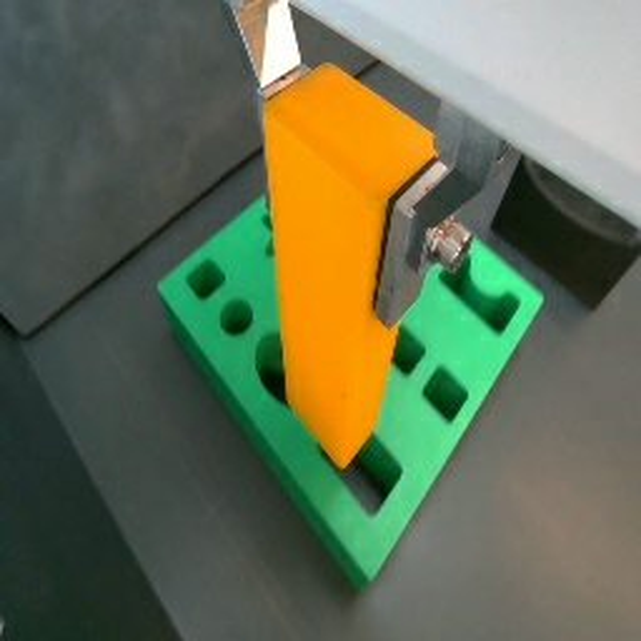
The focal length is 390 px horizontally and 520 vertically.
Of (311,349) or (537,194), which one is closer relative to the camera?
(311,349)

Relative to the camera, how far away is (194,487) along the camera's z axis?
0.979ft

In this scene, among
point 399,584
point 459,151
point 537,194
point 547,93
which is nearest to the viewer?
point 547,93

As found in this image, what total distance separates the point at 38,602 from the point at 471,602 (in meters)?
0.261

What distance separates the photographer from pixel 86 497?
0.275 m

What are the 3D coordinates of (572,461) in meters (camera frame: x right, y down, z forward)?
(0.212, 0.085, 0.318)

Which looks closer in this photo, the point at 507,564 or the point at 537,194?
the point at 507,564

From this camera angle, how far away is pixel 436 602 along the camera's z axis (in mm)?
271

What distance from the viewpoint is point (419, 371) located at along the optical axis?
0.293 meters

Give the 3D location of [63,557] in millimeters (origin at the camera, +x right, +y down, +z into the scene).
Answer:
(-139, 98, 217)

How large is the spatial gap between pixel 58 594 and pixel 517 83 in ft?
0.816

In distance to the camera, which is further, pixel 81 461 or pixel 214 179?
pixel 214 179

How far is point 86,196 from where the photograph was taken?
1.184 ft

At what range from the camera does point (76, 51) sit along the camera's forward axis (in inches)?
13.65

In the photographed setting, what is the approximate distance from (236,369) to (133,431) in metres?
0.101

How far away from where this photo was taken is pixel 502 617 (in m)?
0.268

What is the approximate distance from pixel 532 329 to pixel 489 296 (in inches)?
3.12

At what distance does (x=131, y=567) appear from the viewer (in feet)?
0.869

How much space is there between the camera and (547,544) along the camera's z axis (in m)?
0.290

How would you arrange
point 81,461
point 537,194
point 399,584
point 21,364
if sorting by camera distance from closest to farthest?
point 399,584 < point 81,461 < point 21,364 < point 537,194

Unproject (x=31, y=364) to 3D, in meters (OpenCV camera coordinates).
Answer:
(-0.244, 0.027, 0.337)

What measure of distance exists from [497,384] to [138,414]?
307mm

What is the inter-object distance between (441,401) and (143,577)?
242mm
